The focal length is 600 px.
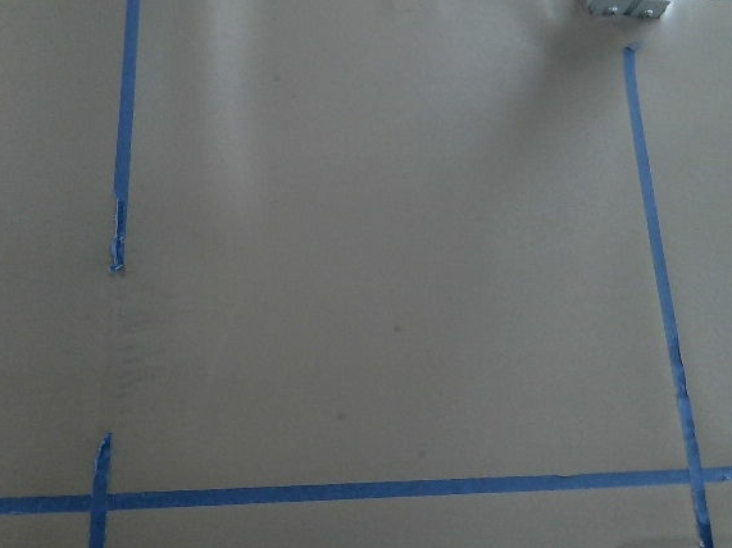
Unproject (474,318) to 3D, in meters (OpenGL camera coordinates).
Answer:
(0.078, -0.032, -0.429)

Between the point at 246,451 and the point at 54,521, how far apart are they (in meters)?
0.122

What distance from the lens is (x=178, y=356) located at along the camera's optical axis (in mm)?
396

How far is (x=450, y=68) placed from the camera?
0.481 m

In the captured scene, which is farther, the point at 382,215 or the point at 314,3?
the point at 314,3

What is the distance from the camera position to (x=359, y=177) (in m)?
0.446

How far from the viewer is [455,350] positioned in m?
0.421

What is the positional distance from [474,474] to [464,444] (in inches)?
0.80

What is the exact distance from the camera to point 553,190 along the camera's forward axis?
46.4cm

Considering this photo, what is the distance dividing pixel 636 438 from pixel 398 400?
17.3 centimetres

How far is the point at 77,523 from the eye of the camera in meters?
0.362

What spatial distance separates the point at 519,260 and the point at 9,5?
0.425 m

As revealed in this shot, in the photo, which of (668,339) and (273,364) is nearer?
(273,364)

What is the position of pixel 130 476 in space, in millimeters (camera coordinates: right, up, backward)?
(-149, -128, -372)

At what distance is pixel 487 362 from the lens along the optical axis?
0.422 meters

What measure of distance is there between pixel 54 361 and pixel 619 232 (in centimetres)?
41.5

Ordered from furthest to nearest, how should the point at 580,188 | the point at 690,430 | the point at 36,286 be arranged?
the point at 580,188 → the point at 690,430 → the point at 36,286

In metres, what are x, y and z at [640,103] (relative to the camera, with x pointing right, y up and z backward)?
(0.225, 0.141, -0.494)

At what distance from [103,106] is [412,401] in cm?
30.6

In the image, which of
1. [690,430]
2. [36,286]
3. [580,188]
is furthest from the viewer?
[580,188]

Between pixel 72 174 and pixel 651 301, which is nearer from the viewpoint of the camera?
pixel 72 174

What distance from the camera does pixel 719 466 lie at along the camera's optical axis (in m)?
0.423

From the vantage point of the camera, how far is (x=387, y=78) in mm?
471
